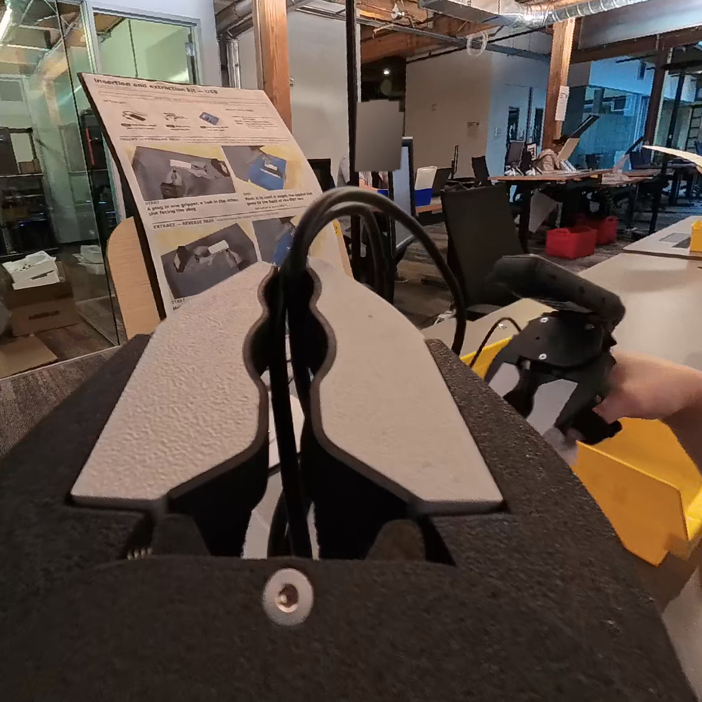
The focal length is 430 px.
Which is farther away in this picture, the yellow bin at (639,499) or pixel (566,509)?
the yellow bin at (639,499)
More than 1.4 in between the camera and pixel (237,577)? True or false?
true
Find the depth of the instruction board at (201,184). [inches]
19.8 in
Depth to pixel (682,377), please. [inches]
15.2 in
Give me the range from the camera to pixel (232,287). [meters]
0.106 m
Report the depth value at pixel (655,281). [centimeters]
157.1 cm
